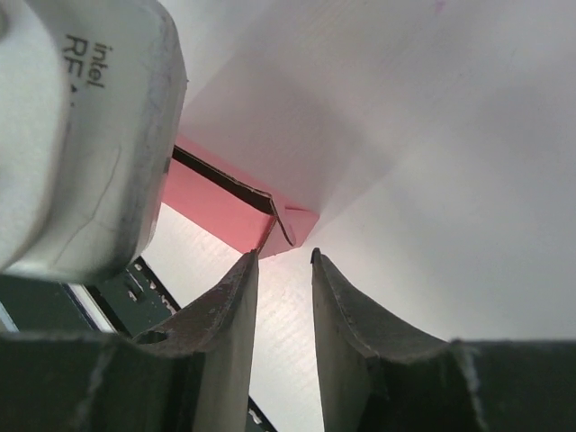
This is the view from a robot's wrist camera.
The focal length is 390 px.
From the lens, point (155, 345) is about 2.6 inches away.
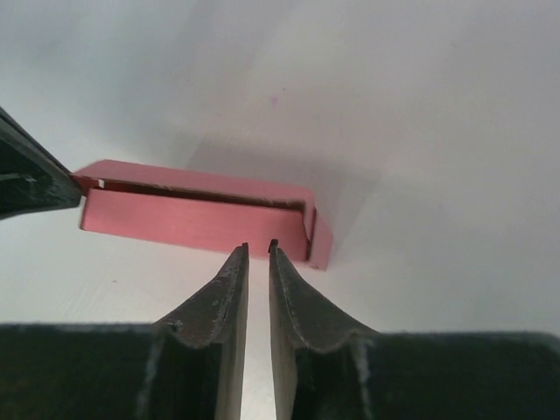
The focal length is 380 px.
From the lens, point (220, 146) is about 11.1 inches away.
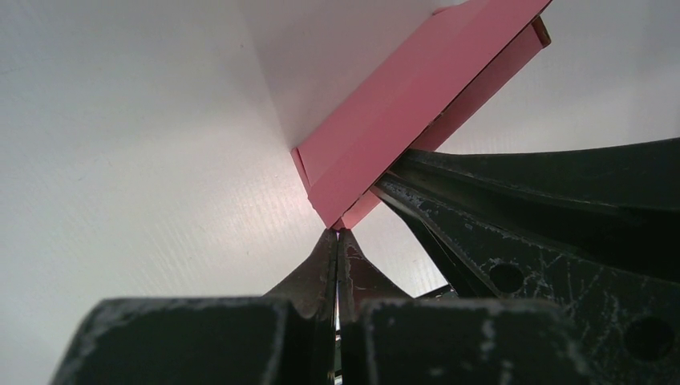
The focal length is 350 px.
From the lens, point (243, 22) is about 7.4 inches away.
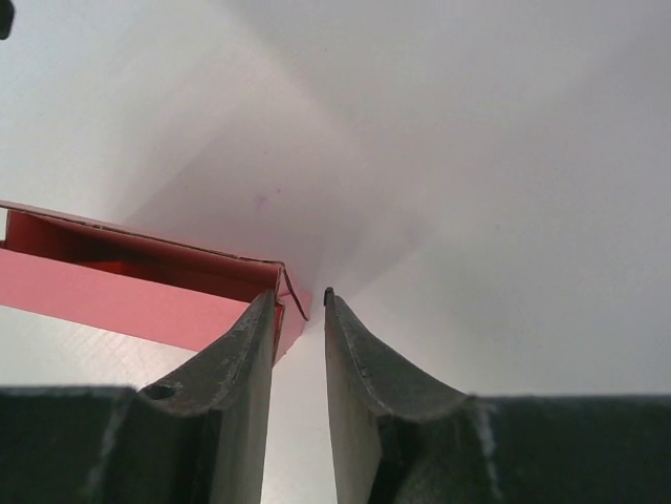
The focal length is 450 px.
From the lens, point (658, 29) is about 9.9 inches away.
